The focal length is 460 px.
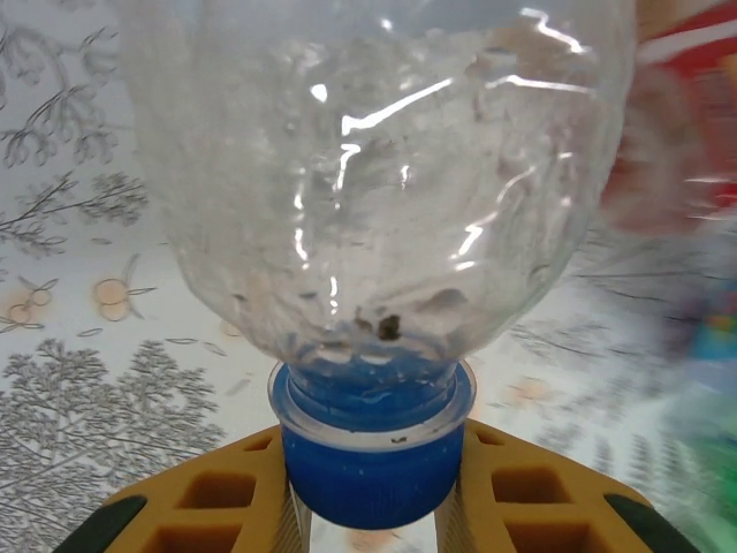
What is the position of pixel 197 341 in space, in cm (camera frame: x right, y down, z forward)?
(-6.0, 2.3, 16.4)

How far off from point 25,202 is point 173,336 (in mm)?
65

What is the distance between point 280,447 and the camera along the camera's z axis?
7.9 cm

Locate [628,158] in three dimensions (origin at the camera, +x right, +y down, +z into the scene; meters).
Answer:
(0.082, -0.037, 0.139)

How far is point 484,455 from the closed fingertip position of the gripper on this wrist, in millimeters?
27

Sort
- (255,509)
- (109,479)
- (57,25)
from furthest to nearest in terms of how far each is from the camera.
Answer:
(109,479) → (57,25) → (255,509)

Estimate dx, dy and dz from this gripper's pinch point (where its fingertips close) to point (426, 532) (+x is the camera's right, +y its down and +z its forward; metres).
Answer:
(0.024, 0.072, 0.094)

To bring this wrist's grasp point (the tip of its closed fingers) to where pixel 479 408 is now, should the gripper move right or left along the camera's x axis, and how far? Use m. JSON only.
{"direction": "right", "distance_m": 0.045}

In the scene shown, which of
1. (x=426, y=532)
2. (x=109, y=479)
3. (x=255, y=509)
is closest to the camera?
(x=255, y=509)

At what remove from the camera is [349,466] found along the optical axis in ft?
0.211

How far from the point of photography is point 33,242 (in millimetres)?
151

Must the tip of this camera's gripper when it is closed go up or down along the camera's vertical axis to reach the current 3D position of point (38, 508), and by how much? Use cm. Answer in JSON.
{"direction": "down", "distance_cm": 5.0}

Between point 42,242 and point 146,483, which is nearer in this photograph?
point 146,483

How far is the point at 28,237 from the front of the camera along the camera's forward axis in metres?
0.151

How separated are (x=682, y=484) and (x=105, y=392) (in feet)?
0.810

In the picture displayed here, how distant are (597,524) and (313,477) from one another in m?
0.039

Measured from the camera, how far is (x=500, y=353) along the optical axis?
7.14 inches

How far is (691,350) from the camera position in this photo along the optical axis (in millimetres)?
194

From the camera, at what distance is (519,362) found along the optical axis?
0.601 ft

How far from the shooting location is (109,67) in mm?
147

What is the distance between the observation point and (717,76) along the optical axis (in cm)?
11.5

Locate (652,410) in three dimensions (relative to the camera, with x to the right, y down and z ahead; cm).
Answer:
(12.6, 5.9, 19.6)

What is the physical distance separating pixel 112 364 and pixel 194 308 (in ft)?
0.116

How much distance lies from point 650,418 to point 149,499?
0.679ft

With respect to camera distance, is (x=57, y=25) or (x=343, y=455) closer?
(x=343, y=455)

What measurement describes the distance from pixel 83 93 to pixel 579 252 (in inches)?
7.39

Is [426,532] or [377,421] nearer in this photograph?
[377,421]
